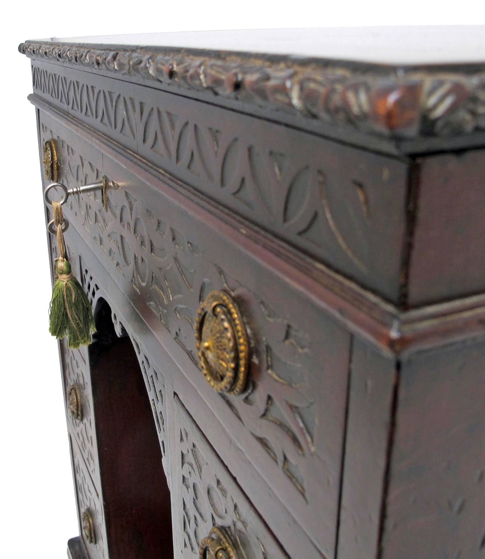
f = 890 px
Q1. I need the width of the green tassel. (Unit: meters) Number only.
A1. 0.033

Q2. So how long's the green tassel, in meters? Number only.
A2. 0.071

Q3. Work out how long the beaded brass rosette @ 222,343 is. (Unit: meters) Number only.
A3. 0.054

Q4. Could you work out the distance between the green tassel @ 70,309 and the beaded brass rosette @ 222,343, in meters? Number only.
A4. 0.266

